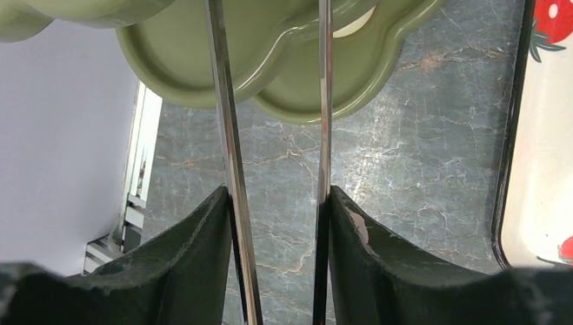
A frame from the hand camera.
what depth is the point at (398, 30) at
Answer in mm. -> 300 mm
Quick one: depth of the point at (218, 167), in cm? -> 40.9 cm
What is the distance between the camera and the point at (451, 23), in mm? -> 296 mm
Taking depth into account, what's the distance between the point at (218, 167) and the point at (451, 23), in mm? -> 262 mm
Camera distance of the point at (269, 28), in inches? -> 8.2 in
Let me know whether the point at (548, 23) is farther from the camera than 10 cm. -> yes
